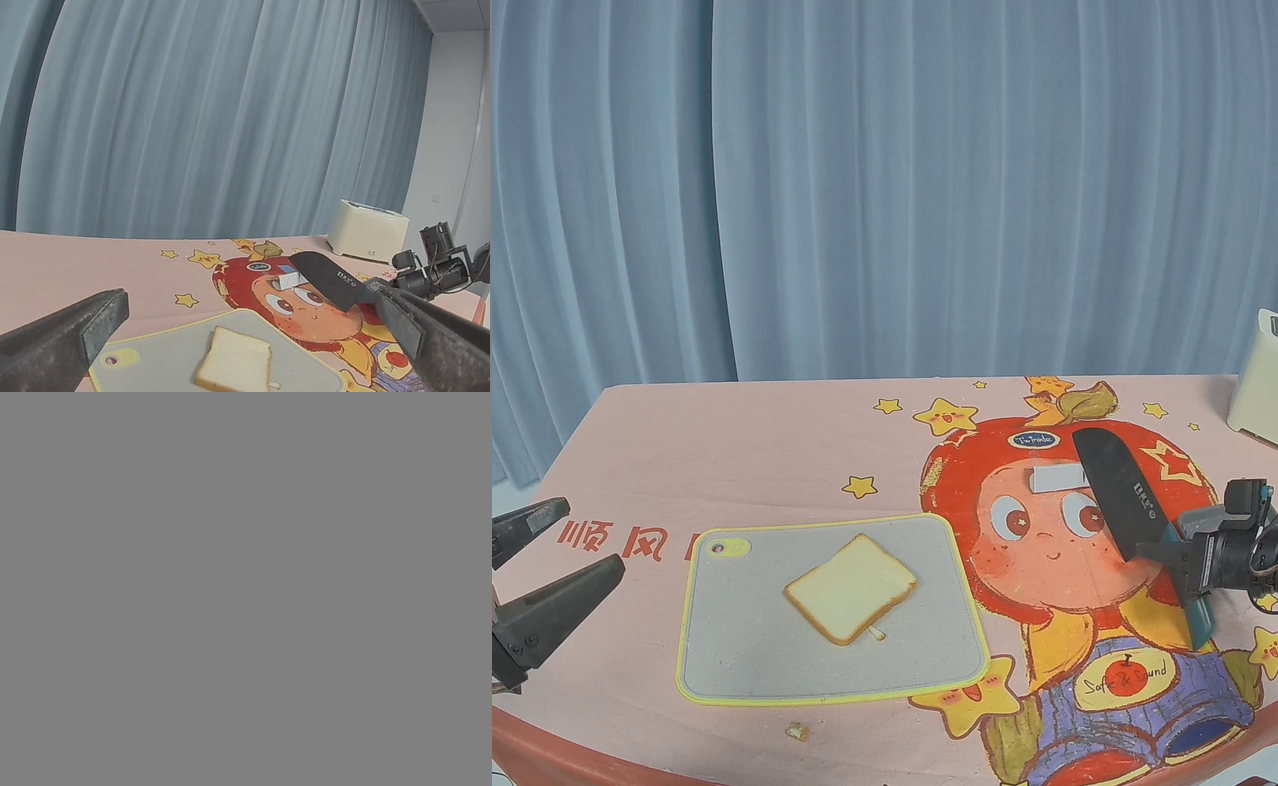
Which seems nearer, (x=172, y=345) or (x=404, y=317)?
(x=404, y=317)

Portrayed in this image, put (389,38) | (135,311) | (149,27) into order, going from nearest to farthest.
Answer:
1. (135,311)
2. (149,27)
3. (389,38)

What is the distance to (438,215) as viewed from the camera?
7.725ft

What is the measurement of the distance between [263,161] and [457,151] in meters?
2.214

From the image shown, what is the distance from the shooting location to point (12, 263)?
0.337m

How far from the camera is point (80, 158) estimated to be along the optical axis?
835 millimetres

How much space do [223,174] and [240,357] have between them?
0.960 metres

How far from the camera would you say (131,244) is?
54.5cm

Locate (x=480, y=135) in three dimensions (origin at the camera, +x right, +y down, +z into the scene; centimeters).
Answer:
(229.0, -51.6, 201.1)

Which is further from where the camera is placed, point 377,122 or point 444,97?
point 444,97

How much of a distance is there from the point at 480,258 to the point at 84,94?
1143 mm

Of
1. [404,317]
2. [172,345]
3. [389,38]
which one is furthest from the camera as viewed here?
[389,38]

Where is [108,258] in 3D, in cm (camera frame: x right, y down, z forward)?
(-25.5, 12.1, 46.5)

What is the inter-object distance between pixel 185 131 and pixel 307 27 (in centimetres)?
89.2

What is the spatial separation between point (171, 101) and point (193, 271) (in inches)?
28.71

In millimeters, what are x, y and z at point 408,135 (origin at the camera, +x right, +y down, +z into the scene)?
(1586, -553, 2286)

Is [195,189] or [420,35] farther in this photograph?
[420,35]

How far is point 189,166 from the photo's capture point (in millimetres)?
1107

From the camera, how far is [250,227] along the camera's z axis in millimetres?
1416

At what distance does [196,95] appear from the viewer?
103.8 cm

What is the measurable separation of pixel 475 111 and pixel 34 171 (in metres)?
3.318

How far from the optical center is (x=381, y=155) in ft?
6.696

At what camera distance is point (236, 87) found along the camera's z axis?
1.134 metres
